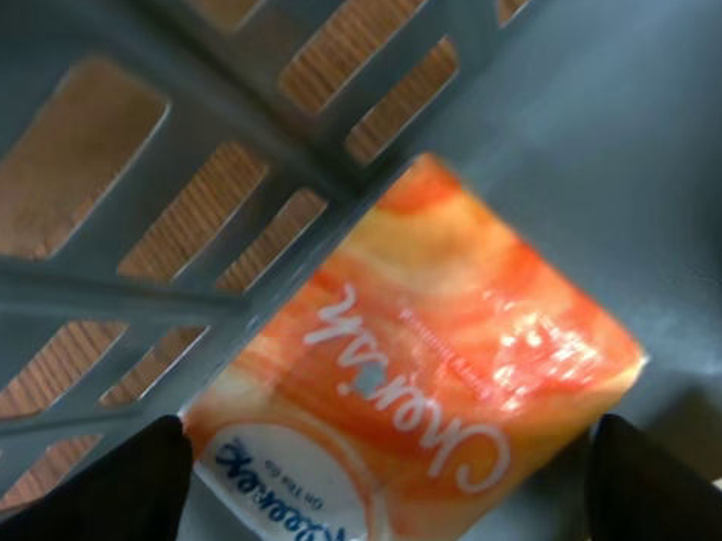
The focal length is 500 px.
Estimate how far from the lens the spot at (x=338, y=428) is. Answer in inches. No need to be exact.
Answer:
It's 3 in away.
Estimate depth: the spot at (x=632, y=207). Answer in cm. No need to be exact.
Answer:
The spot at (x=632, y=207) sits about 10 cm away.
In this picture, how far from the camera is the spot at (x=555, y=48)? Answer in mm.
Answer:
Roughly 101 mm from the viewpoint.
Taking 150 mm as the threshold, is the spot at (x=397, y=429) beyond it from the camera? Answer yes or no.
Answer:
no
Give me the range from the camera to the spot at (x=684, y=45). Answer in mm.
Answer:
It's 98 mm away.
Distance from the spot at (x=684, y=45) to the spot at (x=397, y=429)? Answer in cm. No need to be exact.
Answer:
That's roughly 9 cm.
